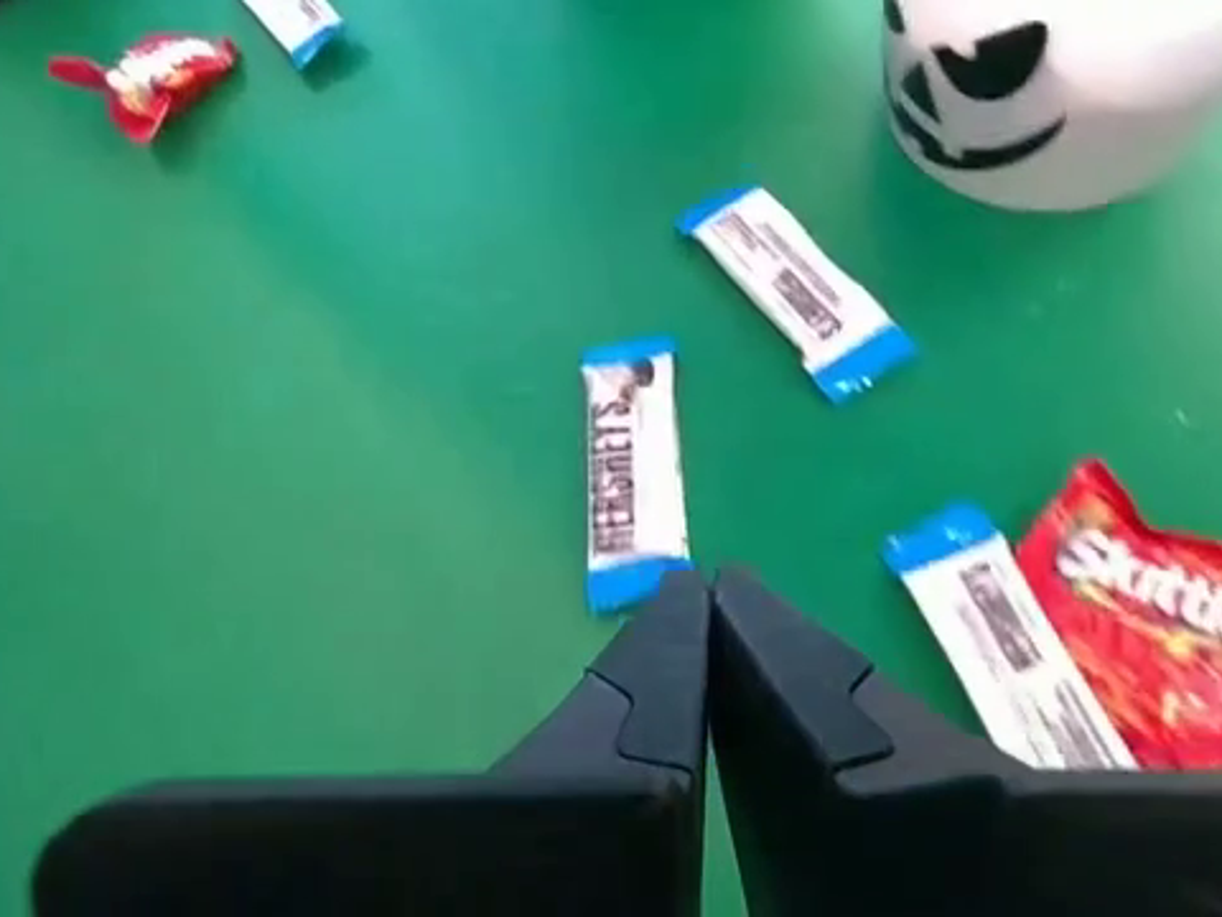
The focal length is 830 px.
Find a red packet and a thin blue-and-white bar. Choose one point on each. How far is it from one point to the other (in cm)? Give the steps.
Red packet: at (1192, 635), depth ≈ 21.5 cm
Thin blue-and-white bar: at (981, 632), depth ≈ 22.5 cm
Offset in the image plane ≈ 5.2 cm
Depth offset = 22.5 - 21.5 = 1.0 cm
Distance = √(offset in the image plane² + depth offset²) = √(5.2² + 1.0²) = 5.3 cm
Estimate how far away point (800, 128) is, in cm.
31.9
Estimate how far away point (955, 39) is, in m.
0.243
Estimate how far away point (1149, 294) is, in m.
0.268
